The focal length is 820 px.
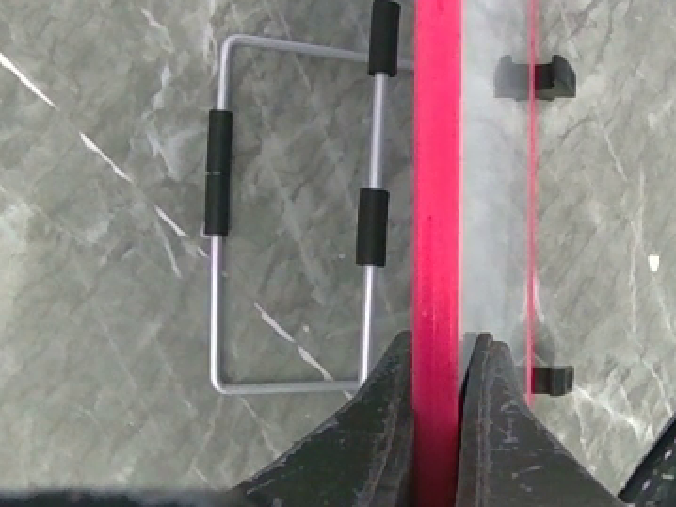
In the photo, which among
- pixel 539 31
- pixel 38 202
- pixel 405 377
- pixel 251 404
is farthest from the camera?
pixel 539 31

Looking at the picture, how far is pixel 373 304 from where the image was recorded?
384 millimetres

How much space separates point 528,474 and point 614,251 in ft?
1.219

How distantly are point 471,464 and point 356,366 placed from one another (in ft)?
0.963

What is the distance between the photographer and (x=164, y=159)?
356 millimetres

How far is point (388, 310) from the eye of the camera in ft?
1.268

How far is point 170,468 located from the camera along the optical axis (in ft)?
1.160

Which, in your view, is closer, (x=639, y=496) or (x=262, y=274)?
(x=262, y=274)

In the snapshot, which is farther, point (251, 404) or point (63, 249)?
point (251, 404)

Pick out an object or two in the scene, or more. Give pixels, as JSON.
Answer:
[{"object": "wire stand", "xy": [296, 206]}]

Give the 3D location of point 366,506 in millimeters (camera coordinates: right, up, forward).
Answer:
(3, -23, 76)

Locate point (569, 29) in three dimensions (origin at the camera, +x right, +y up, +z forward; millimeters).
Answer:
(123, 120, 420)

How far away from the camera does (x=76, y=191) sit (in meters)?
0.345

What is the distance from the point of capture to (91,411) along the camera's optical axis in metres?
0.345

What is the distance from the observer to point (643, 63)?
0.437 m

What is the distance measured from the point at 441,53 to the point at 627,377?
0.371 m

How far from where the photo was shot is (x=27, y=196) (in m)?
0.339

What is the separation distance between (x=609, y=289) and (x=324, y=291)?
0.530ft
